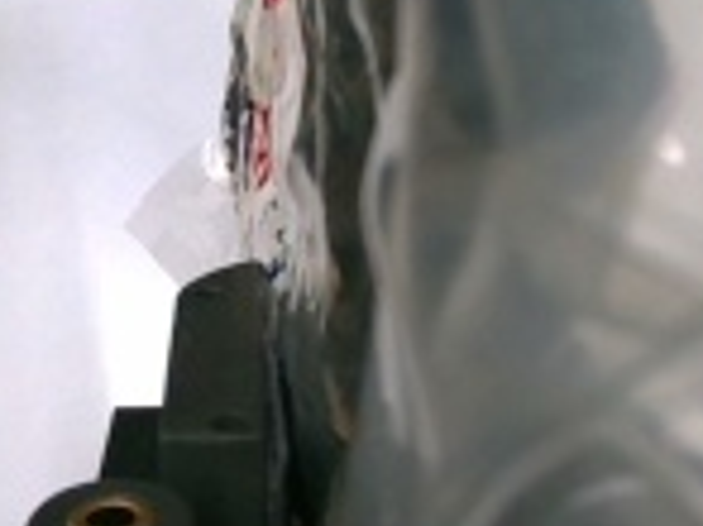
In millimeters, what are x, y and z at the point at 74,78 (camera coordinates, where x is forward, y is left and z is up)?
(422, 115, 76)

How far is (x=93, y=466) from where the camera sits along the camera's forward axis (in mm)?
316

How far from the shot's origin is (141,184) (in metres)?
0.387

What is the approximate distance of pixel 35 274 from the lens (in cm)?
36.0

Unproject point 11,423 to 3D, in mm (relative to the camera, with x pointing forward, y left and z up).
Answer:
(323, 109, -51)

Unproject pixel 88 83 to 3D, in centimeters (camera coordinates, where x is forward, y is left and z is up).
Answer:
(41.9, 10.8, 7.4)

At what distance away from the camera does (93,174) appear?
1.277ft

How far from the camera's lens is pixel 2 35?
17.21 inches

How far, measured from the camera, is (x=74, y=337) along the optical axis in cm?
34.5

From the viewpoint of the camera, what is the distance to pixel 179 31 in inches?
17.39

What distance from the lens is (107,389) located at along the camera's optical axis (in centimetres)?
33.3

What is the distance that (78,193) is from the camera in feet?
1.259
